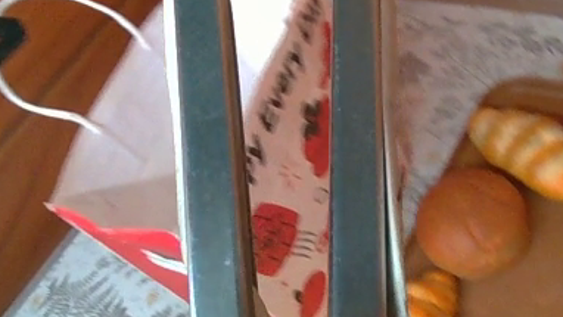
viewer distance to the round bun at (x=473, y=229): 46 centimetres
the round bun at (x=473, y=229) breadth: 9 centimetres
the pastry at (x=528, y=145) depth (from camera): 49 centimetres
